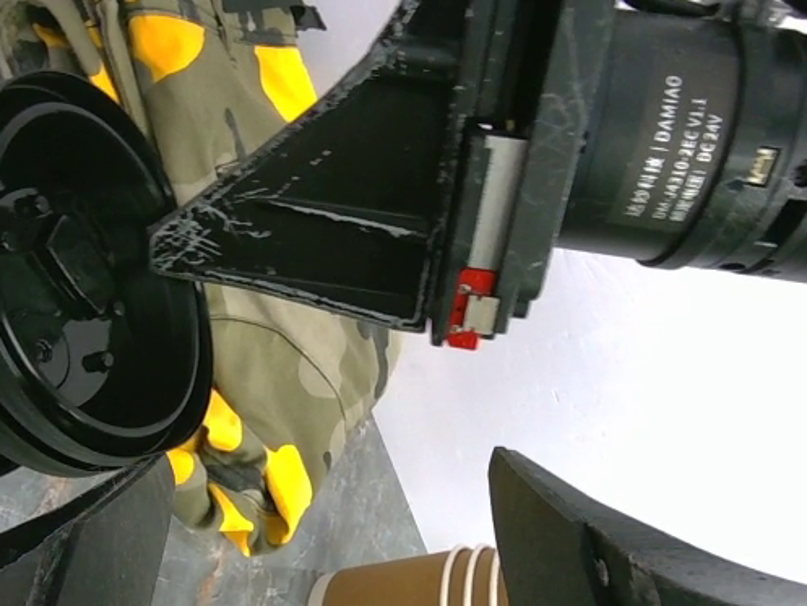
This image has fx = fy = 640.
How far does the camouflage cloth @ (213, 78) sit from the gripper fingertips? ~23.7 cm
